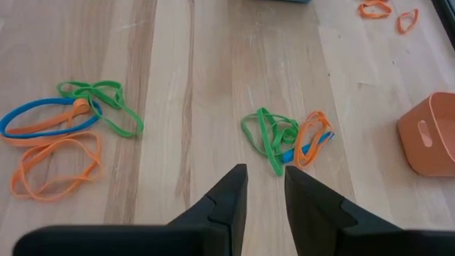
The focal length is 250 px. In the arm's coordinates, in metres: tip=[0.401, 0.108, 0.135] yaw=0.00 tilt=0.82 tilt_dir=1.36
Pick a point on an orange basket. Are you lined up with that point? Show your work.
Orange basket: pixel (443, 110)
Where the gripper would land if lowered vertically: (222, 211)
Gap right in the image ~ 0.305 m
Gap up in the image ~ 0.142 m
Image right, in the arm's axes = (cos(yaw), sin(yaw)) = (cos(0.00), sin(0.00)) = (1.000, 0.000)
Image up, in the arm's axes = (-sin(yaw), cos(yaw)) = (0.000, 1.000)
Move = gap right * image right + gap up * image up = 0.305 * (1.000, 0.000) + 0.142 * (0.000, 1.000) = (0.305, 0.142) m
Goal = tip + move = (0.401, 0.108) + (0.305, 0.142) = (0.706, 0.250) m
Length of the move = sqrt(0.305**2 + 0.142**2) = 0.336 m
Lined up (within 0.02 m)? 0.336 >= 0.02, so no
